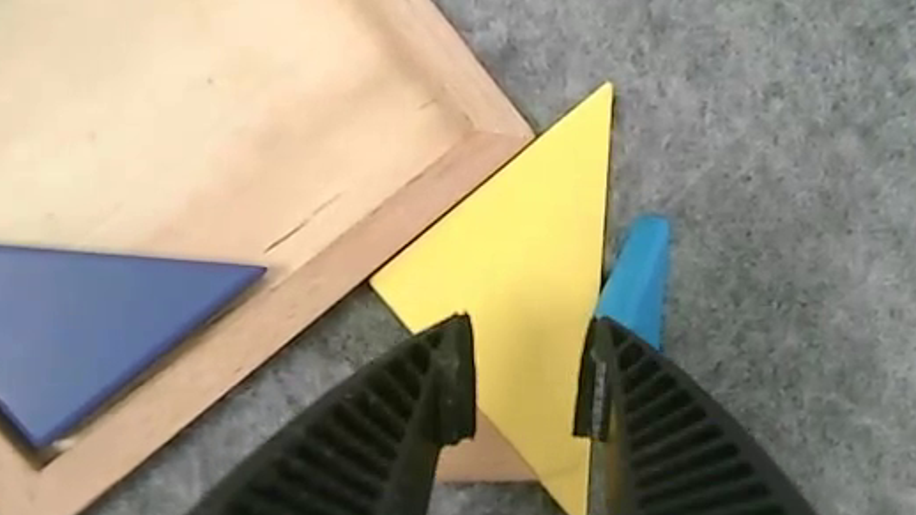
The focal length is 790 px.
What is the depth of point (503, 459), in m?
0.166
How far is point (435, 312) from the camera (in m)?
0.165
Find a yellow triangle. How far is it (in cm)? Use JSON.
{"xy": [531, 252], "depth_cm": 17.1}
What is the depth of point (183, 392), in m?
0.147
